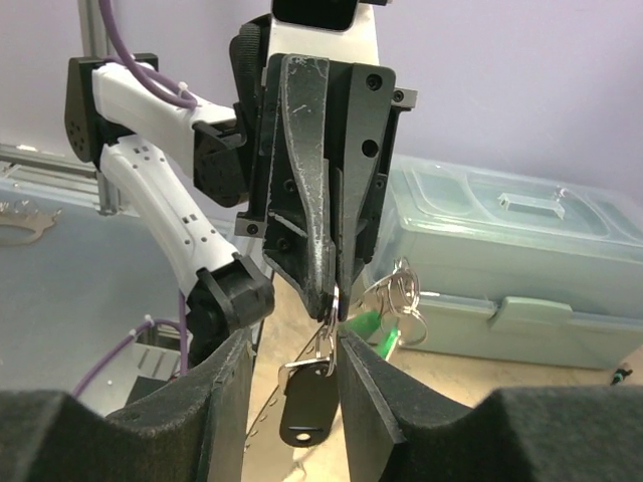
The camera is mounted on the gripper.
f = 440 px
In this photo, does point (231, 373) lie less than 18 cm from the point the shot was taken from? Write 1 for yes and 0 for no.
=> 1
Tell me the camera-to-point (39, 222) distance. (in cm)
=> 66.2 cm
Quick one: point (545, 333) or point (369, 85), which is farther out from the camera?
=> point (545, 333)
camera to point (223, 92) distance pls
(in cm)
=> 64.4 cm
